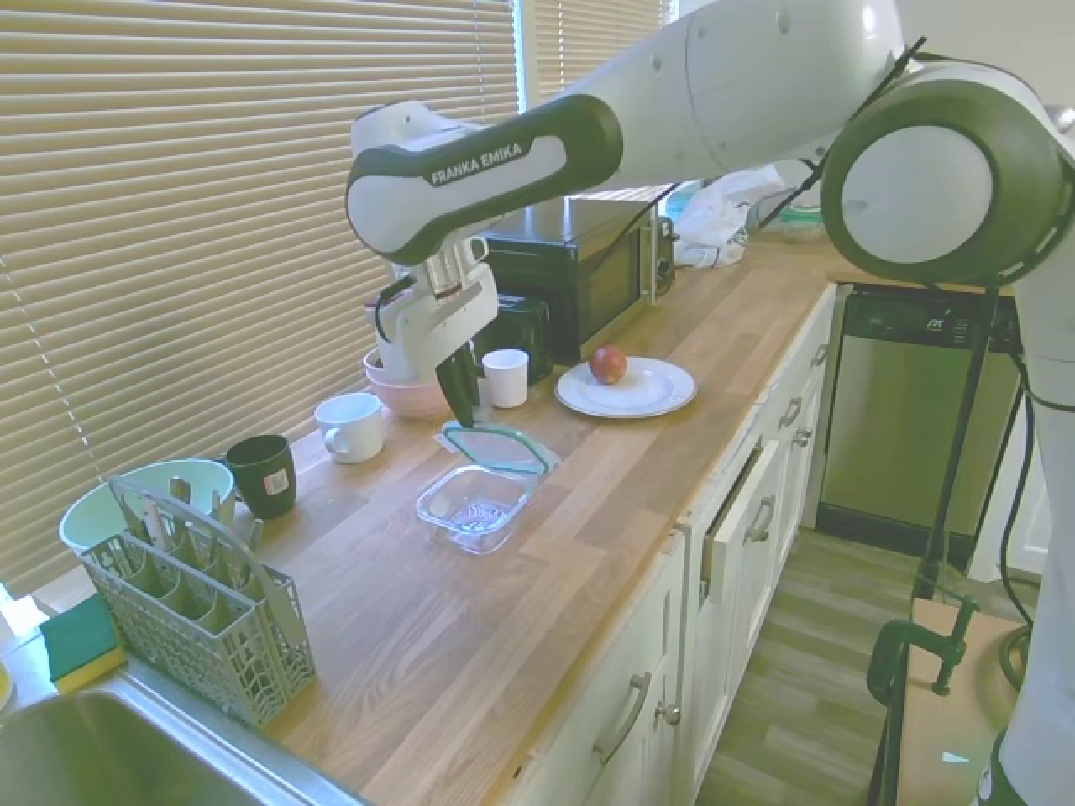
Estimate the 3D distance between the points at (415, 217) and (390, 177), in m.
0.04
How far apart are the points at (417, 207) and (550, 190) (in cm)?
11.6
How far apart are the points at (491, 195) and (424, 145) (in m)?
0.10
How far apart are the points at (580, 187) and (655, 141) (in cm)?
6.0
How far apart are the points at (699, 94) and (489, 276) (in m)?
0.40
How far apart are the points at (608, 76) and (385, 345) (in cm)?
34.0
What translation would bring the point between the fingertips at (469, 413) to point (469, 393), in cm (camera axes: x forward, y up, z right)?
-2.1, 2.4, 0.2
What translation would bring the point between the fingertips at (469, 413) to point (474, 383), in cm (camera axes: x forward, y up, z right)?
-1.2, 3.6, 0.7
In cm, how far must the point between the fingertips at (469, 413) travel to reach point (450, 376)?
6.3
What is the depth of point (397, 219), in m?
0.54
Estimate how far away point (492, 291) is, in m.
0.81
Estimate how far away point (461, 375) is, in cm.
76.4
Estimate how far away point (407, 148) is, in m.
0.54
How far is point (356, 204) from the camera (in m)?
0.55
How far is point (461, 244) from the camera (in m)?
0.70
